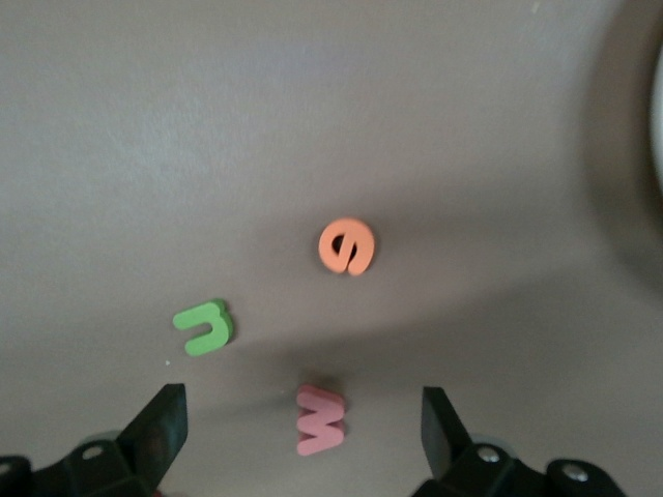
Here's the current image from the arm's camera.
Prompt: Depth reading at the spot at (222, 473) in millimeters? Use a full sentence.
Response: The camera sees the spot at (222, 473) at a depth of 214 mm.

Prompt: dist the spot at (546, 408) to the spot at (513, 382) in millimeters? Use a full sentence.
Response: As the crow flies, the spot at (546, 408) to the spot at (513, 382) is 24 mm.

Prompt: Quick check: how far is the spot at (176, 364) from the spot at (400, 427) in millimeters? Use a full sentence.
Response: In the real scene, the spot at (176, 364) and the spot at (400, 427) are separated by 120 mm, point to point.

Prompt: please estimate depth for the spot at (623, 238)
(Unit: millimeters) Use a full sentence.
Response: Measured from the camera, the spot at (623, 238) is 191 mm away.

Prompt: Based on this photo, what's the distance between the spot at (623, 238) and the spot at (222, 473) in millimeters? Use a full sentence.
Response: The spot at (623, 238) and the spot at (222, 473) are 237 mm apart.

